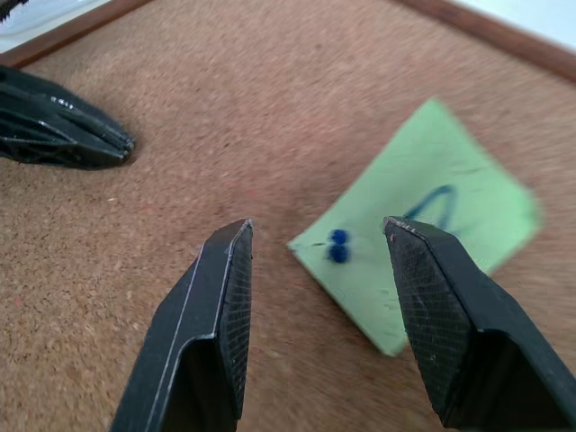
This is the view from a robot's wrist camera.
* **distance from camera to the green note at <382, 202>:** 129 millimeters
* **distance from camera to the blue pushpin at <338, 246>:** 122 millimeters
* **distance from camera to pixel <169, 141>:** 159 millimeters
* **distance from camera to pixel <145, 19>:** 217 millimeters
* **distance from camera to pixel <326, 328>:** 109 millimeters
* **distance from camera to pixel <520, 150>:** 135 millimeters
